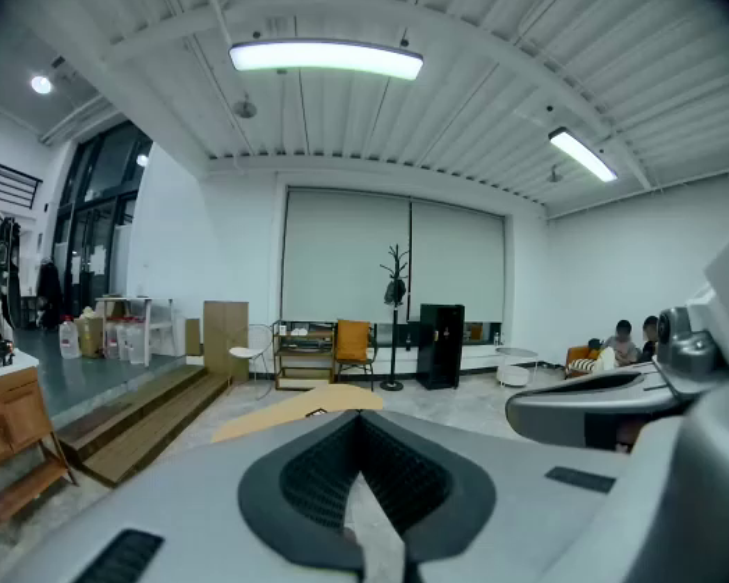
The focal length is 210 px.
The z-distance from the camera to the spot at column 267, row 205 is 250 centimetres.
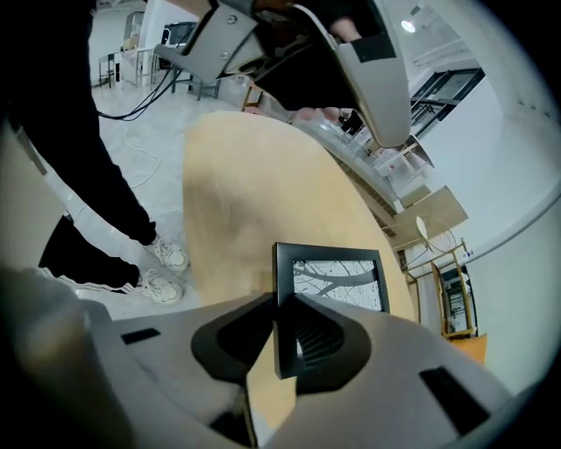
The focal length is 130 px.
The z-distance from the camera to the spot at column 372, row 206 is 142 centimetres.
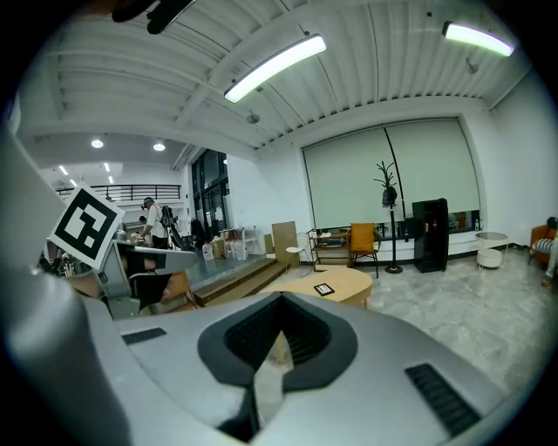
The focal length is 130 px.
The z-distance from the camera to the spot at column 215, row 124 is 181 centimetres.
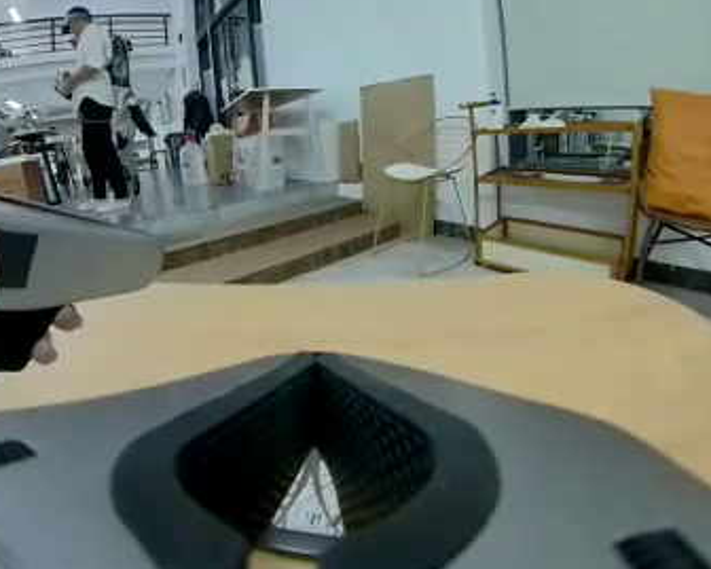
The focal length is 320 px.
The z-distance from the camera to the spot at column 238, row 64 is 373 centimetres.
